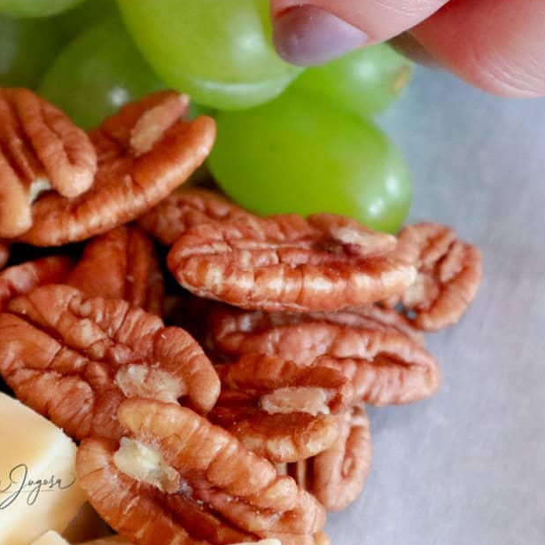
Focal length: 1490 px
What's the z-distance of the pecan seen at (190, 486) from the camera? Round it.
Answer:
6 inches
